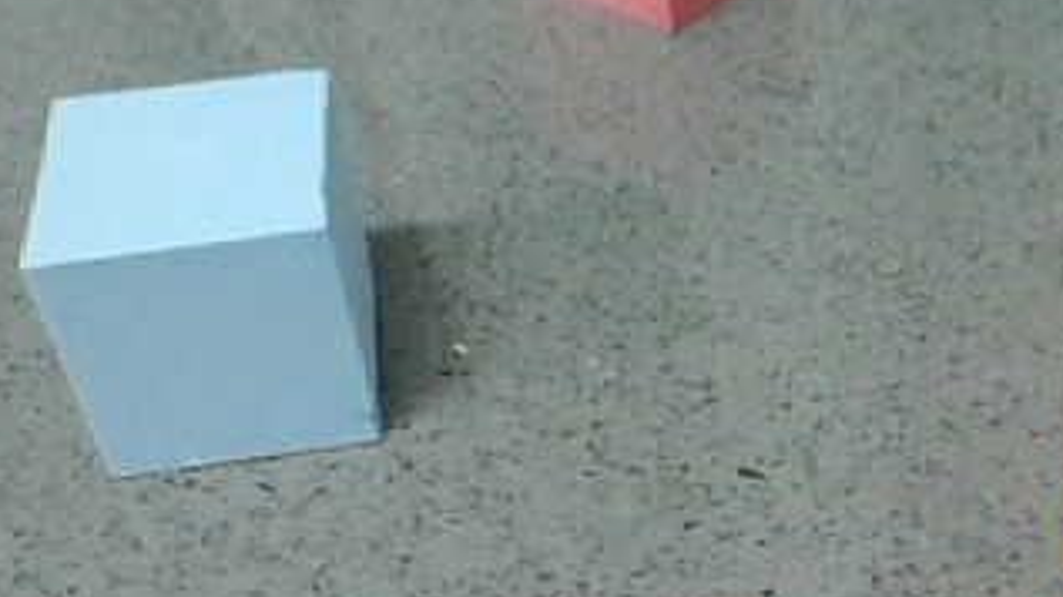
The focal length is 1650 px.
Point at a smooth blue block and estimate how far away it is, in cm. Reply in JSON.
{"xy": [199, 273], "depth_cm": 33.1}
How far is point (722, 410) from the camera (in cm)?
36.7
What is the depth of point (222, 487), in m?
0.362
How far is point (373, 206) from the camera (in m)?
0.432
